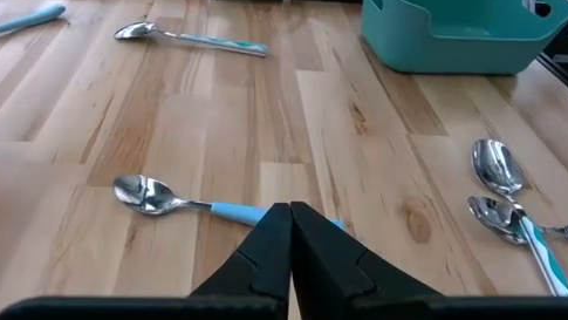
From the lens, the spot at x=149, y=157 is about 28.7 cm away.
From the lens, the spot at x=460, y=48 is about 40.5 cm away.
From the lens, the spot at x=443, y=216 is about 28.2 cm away.
